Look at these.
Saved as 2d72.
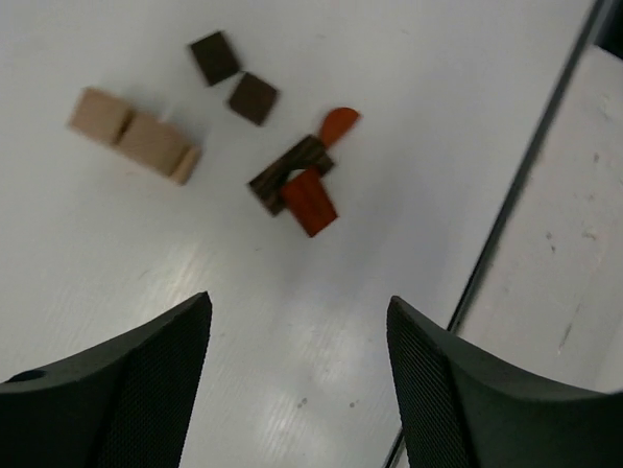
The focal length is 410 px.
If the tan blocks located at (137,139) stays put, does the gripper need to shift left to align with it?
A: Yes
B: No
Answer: A
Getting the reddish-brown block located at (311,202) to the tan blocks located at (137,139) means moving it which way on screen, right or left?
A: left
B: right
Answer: A
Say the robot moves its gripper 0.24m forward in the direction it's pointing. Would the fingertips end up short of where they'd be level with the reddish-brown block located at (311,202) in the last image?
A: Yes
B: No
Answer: B
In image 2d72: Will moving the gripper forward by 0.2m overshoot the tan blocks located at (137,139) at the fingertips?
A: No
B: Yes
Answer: B
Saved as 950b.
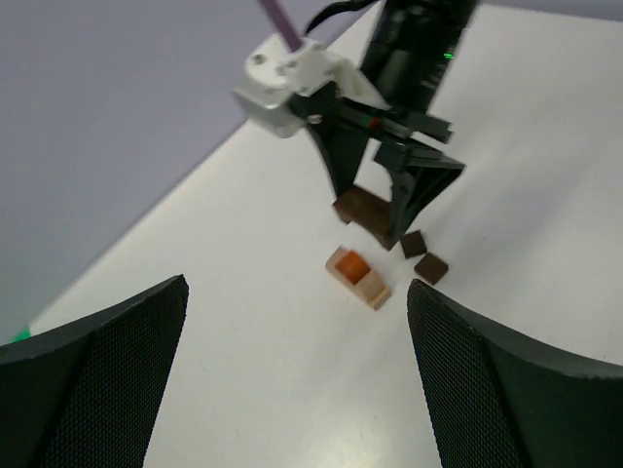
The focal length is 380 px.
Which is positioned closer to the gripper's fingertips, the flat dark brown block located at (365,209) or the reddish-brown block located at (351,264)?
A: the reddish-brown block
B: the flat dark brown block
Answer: B
